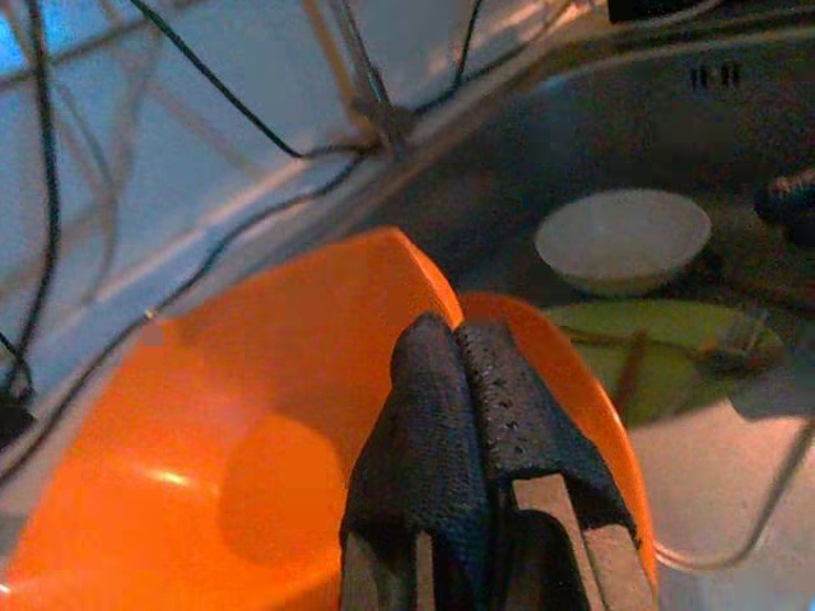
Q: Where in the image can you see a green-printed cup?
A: The camera can't see the green-printed cup from here.
Q: is there a white bowl here
A: yep
